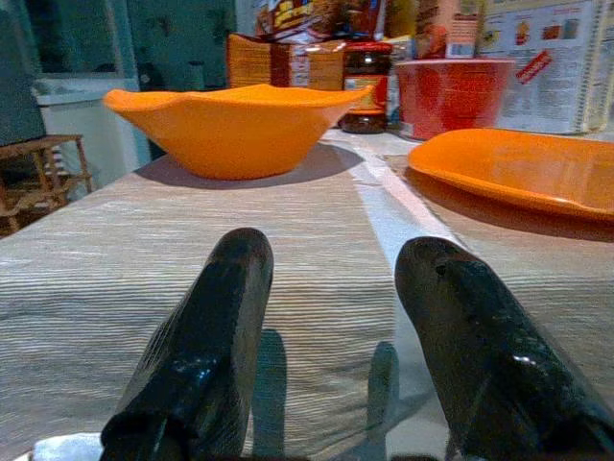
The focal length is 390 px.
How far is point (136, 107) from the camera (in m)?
0.230
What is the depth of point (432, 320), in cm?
8.4
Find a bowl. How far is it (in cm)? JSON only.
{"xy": [207, 122], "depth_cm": 22.6}
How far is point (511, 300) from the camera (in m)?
0.069
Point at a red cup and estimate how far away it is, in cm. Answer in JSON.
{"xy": [446, 95], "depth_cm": 40.6}
